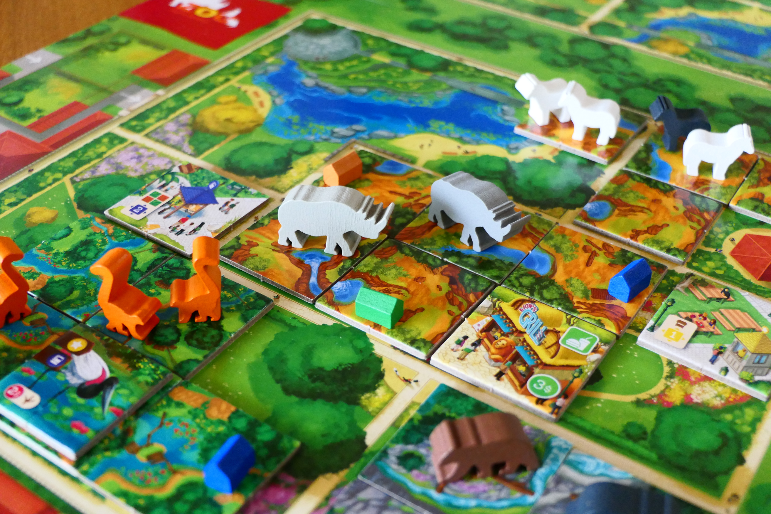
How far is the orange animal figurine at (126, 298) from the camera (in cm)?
28.3
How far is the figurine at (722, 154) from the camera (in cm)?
34.5
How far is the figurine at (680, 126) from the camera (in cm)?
38.5
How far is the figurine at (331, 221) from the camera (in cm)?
30.3
